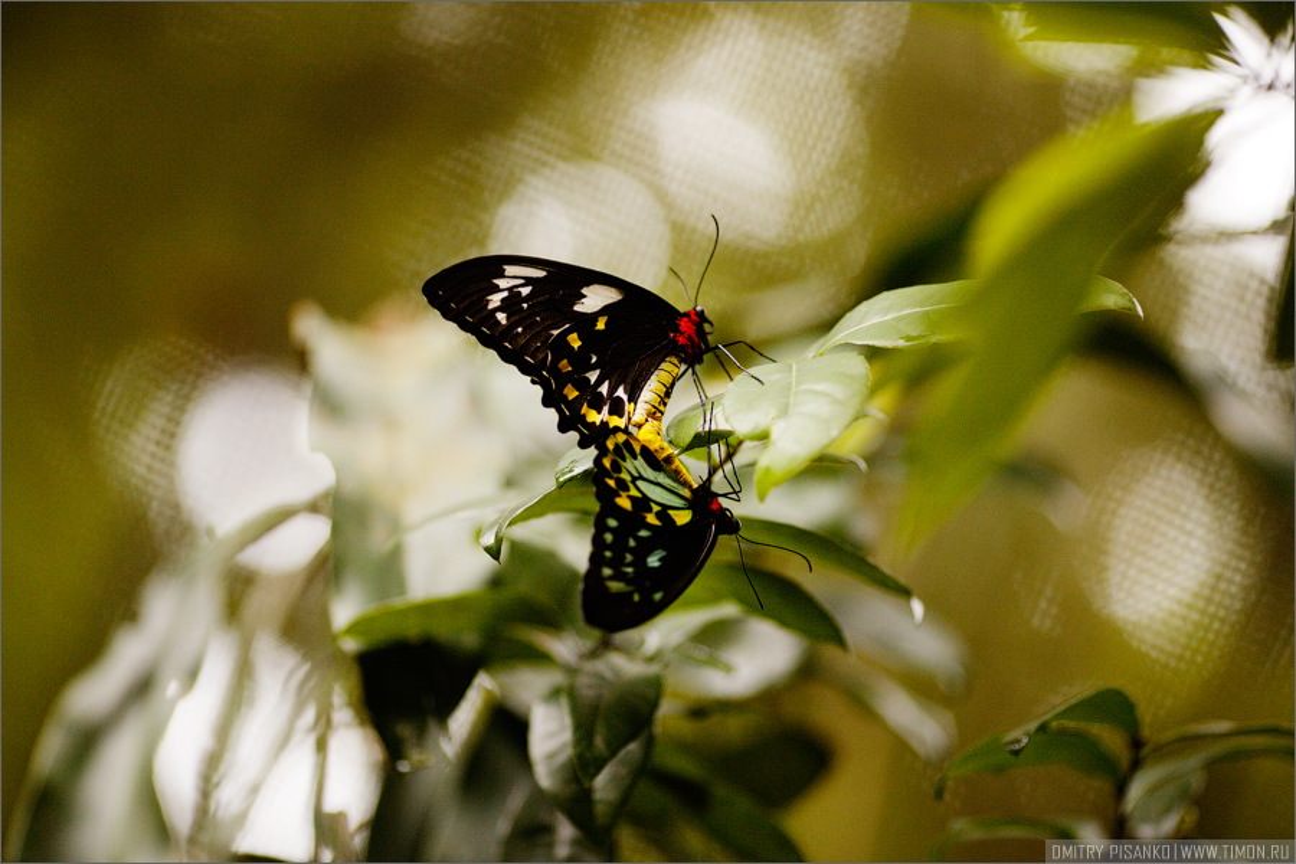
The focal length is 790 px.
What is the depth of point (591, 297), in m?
0.27
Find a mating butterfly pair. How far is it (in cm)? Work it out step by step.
Pixel: (608, 411)
Opposite edges: (533, 258), (683, 592)
Size in pixels = sqrt((683 - 533)^2 + (592 - 258)^2) = 366 px
Real size ≈ 12.1 cm
Distance = focal length * real size / size in pixels = 790 * 12.1 / 366 = 26.1 cm
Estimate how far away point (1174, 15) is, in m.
0.27
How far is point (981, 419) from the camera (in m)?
0.16
